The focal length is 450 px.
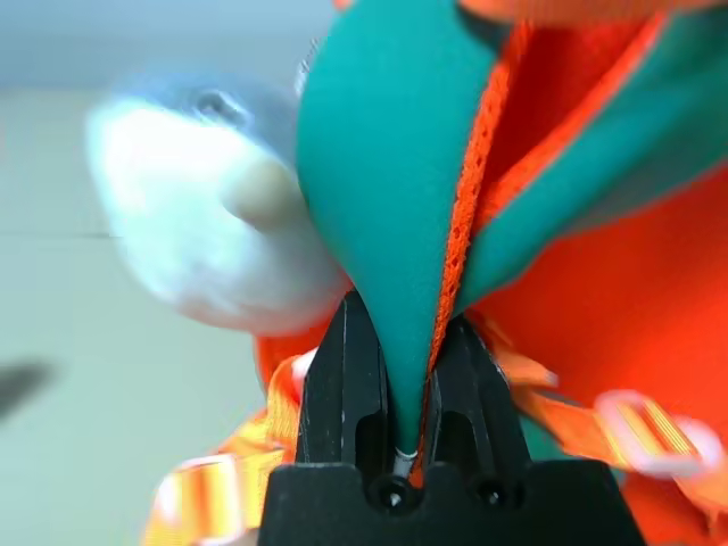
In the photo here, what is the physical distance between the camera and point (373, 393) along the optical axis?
0.270 feet

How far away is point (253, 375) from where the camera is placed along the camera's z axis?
29.2 centimetres

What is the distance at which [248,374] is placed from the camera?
0.960ft

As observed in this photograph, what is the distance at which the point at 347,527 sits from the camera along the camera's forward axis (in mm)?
55

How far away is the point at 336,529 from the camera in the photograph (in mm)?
54

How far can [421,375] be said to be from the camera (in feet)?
0.30

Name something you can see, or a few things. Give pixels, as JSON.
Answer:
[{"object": "backpack", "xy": [393, 215]}, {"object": "plush shark", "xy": [215, 206]}]

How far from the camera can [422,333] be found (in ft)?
0.30
